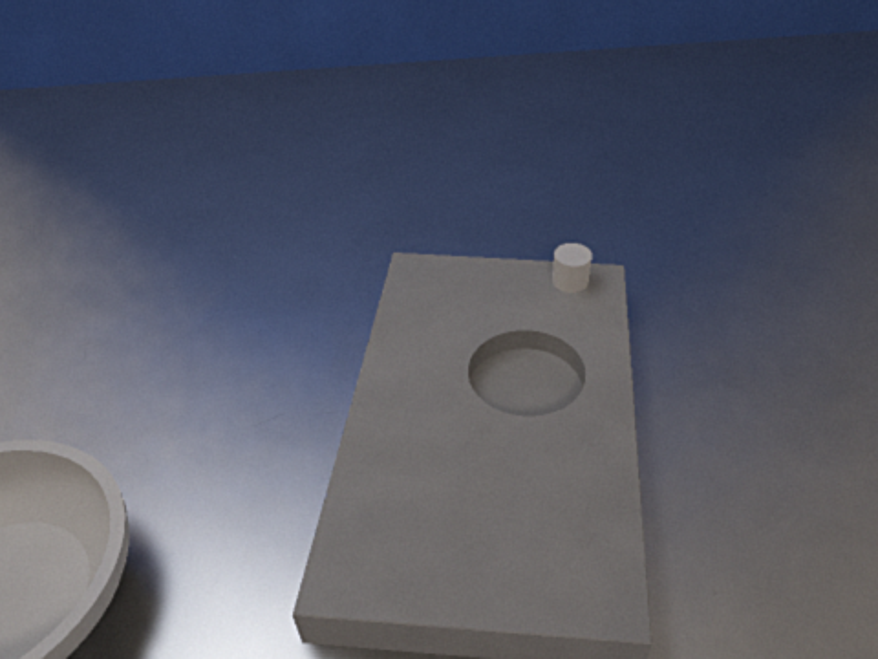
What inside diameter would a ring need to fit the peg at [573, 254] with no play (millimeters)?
Approx. 18 mm
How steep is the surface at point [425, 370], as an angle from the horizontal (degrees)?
Approx. 0 deg
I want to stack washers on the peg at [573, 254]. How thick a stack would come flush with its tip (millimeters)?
Approx. 17 mm
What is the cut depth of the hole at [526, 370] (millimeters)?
Approx. 12 mm
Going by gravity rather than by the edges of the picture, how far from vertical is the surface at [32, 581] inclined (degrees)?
Approx. 90 deg
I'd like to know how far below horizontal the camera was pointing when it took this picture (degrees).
Approx. 43 deg
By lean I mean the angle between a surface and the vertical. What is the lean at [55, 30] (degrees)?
Approx. 0 deg
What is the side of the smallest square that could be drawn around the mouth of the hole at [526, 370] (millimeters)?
Approx. 53 mm
